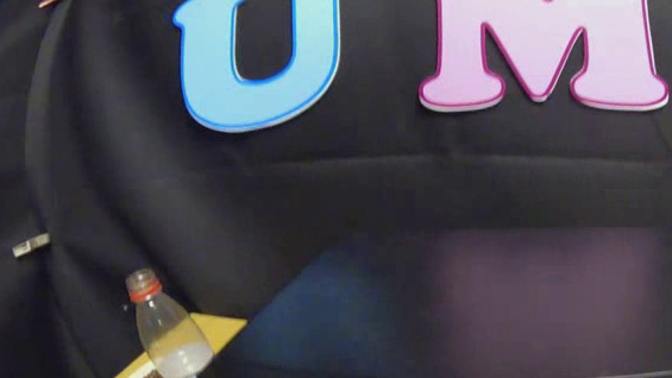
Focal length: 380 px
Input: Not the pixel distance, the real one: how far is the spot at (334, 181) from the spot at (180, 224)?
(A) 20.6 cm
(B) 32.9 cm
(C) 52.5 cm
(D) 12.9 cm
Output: (B)
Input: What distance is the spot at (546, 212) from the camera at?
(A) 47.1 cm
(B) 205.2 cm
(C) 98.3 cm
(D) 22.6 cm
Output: (A)
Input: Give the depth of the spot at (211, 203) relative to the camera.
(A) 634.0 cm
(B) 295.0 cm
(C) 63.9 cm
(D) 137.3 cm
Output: (C)
